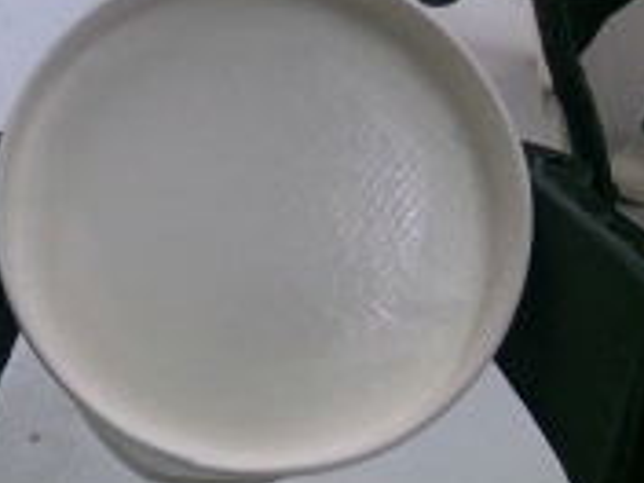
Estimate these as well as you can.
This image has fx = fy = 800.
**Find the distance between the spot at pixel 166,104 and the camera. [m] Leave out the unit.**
0.081

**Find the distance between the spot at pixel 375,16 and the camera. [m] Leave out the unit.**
0.084

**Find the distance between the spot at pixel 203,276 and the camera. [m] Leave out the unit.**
0.080

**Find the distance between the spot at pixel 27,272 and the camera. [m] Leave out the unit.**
0.078

